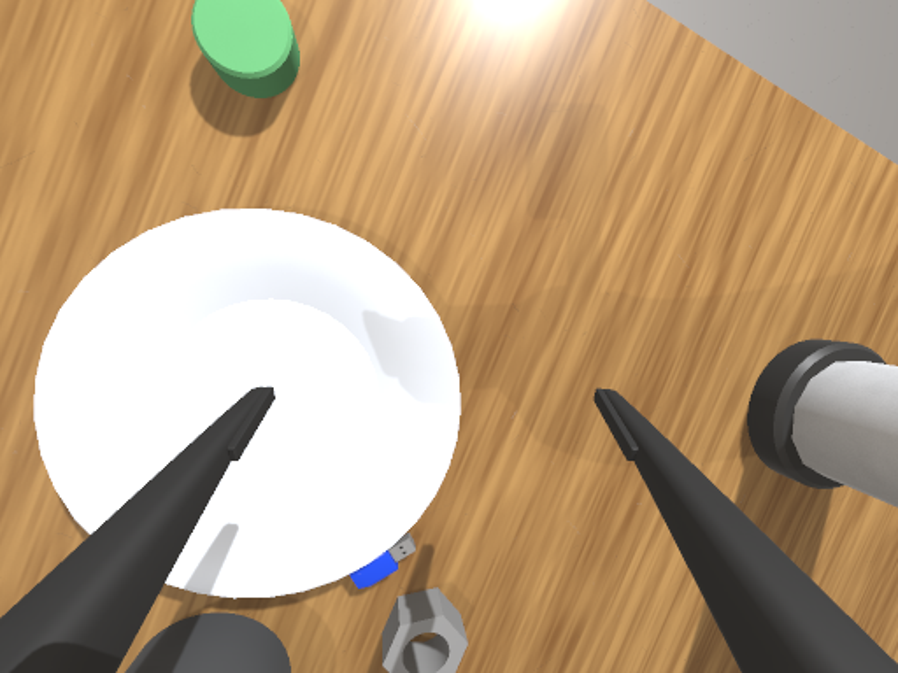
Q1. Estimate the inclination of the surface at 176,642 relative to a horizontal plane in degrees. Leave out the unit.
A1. 87

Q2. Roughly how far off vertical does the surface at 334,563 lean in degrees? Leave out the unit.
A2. 71

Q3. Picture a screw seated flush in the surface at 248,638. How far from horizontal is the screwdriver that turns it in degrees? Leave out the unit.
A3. 3

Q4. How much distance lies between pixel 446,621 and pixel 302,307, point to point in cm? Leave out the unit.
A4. 17.4

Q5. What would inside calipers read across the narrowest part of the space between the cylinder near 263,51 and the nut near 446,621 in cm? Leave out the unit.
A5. 26.0

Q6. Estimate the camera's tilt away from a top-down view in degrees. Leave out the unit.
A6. 12

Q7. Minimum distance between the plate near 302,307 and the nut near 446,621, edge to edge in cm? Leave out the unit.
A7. 3.7

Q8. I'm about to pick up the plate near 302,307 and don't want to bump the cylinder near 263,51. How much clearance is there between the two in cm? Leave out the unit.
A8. 5.2

